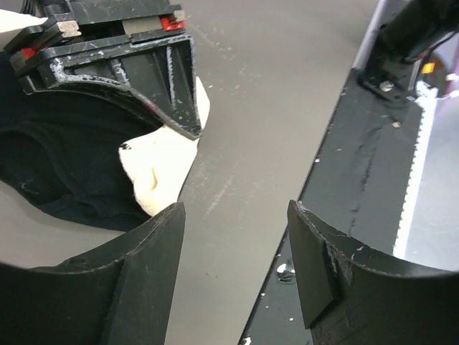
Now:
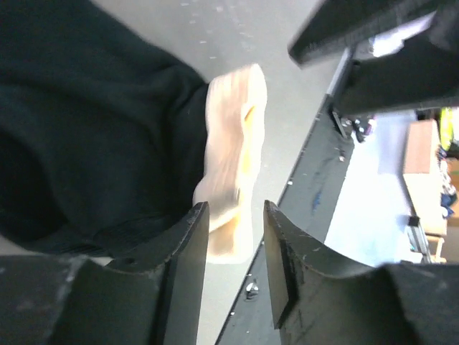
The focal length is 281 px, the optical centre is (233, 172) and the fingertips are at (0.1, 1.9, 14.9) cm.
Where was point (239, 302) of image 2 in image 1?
[270, 283]
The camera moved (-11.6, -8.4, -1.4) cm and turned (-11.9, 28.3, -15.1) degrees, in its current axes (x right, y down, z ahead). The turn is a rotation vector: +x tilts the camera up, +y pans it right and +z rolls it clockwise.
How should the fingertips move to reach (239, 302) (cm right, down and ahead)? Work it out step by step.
Match in image 1: (270, 283)
Lens distortion: small
Corrected for the turn = (270, 283) rotated by (11.9, -28.3, 15.1) degrees = (105, 212)
Disparity in x = 105 - 239 = -134 px
Pixels from centre = 105 - 233 = -128 px
Depth = (focal length × move right - pixels from centre × move ahead) / disparity = (281 × (-11.6) - (-128) × (-1.4)) / (-134) = (-3259.6 - 179.2) / (-134) = -3438.8 / (-134) = 25.7 cm
Right of the camera = (x - centre x) × depth / focal length = (239 - 233) × 25.7 / 281 = 0.5 cm
Down from the camera = (y - centre y) × depth / focal length = (302 - 172) × 25.7 / 281 = 11.9 cm
From the fingertips = (right, down, depth) - fingertips = (0.5, 11.9, 25.7) - (0.1, 1.9, 14.9) = (0.4, 10.0, 10.8) cm
Would closing now pinch that exact spot? no
